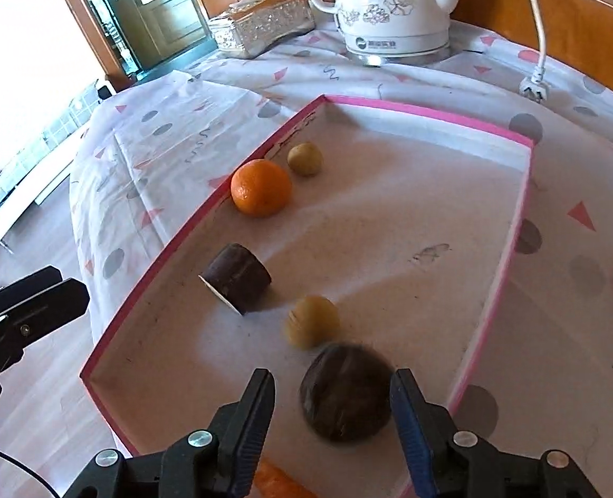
The segment joining the pink-rimmed shallow box at column 513, row 233 and the small yellowish fruit at column 305, row 158 has a length of 15.1cm.
Out of the dark sugarcane stub at column 239, row 278 and the dark round fruit at column 345, row 401, the one further from the camera is the dark sugarcane stub.
Seen from the camera, of the small yellowish fruit at column 305, row 158 and the spot at column 178, row 341 the further one is the small yellowish fruit at column 305, row 158.
As the crow flies, the dark sugarcane stub at column 239, row 278 to the spot at column 271, row 447 is 8.8cm.
